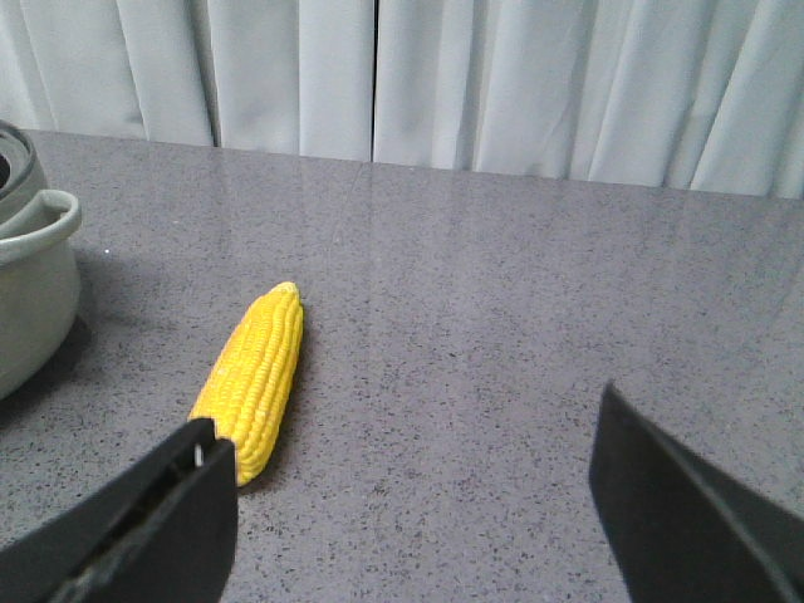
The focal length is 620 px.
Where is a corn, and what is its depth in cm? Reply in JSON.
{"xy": [244, 395], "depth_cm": 35.5}
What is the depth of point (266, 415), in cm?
35.4
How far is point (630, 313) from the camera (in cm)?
52.9
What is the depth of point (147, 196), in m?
0.66
